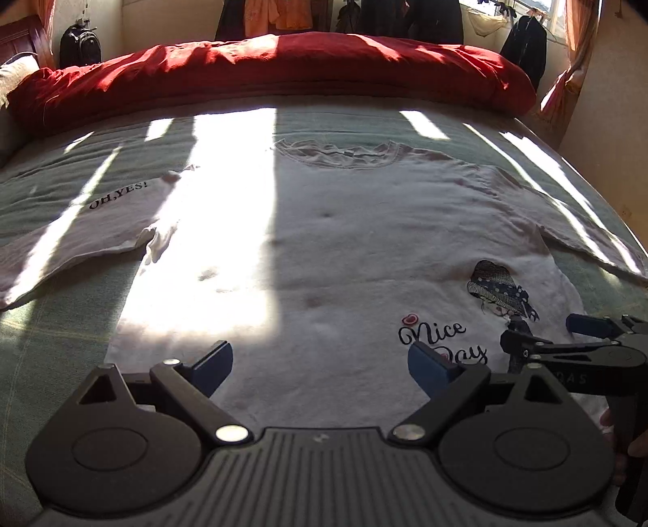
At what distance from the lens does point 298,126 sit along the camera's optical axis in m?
0.50

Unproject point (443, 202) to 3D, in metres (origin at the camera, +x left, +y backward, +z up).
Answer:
(-0.152, -0.348, 0.089)

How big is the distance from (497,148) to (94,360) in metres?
0.76

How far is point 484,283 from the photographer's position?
26.8 centimetres

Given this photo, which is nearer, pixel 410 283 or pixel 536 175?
pixel 410 283

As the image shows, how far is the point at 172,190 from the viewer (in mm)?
341

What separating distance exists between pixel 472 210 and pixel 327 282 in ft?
0.73

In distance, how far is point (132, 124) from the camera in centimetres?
53.7

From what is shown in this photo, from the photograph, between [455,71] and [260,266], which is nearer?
[260,266]

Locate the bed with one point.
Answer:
[61,333]

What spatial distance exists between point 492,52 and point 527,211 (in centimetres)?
84.4

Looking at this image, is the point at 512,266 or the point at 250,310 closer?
the point at 250,310

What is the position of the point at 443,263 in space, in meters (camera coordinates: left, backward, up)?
(-0.119, -0.277, 0.010)

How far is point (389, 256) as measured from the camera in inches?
10.96

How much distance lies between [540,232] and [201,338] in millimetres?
409

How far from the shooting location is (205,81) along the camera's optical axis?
0.60 m

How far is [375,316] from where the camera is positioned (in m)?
0.23

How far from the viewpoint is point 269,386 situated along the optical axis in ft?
0.62
